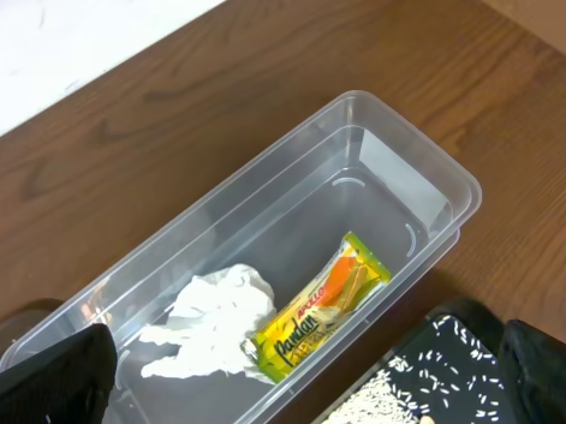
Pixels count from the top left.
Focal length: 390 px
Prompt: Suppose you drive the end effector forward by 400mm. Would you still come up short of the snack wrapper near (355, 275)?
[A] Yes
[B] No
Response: B

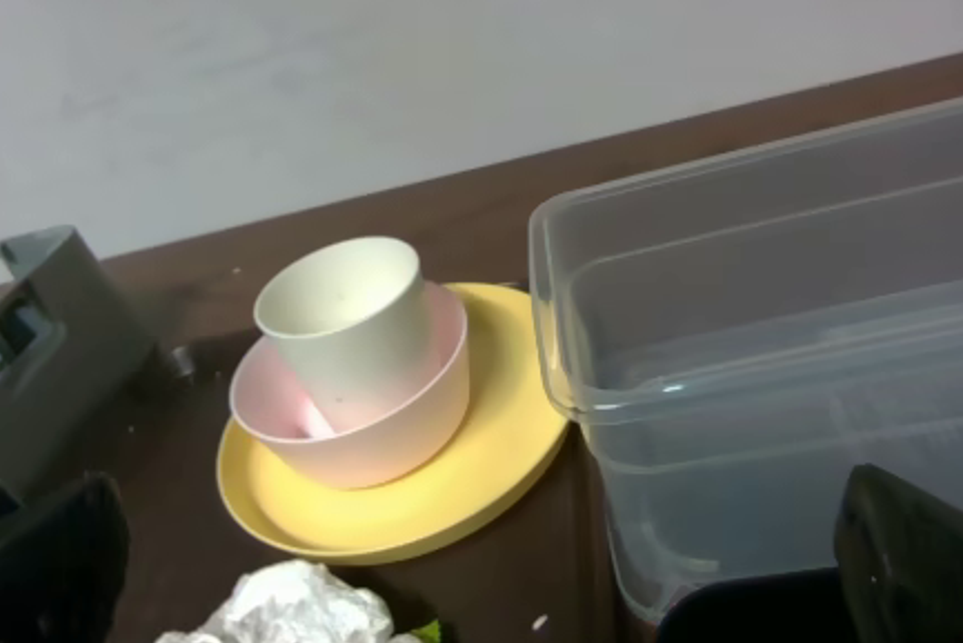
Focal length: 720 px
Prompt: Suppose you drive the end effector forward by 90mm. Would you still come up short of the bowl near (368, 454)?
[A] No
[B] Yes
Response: B

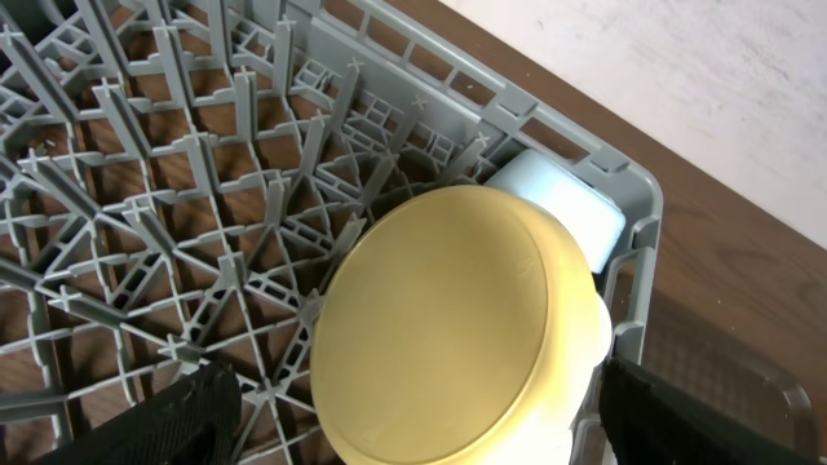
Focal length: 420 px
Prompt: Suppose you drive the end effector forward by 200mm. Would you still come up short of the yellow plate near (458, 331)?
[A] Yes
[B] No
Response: B

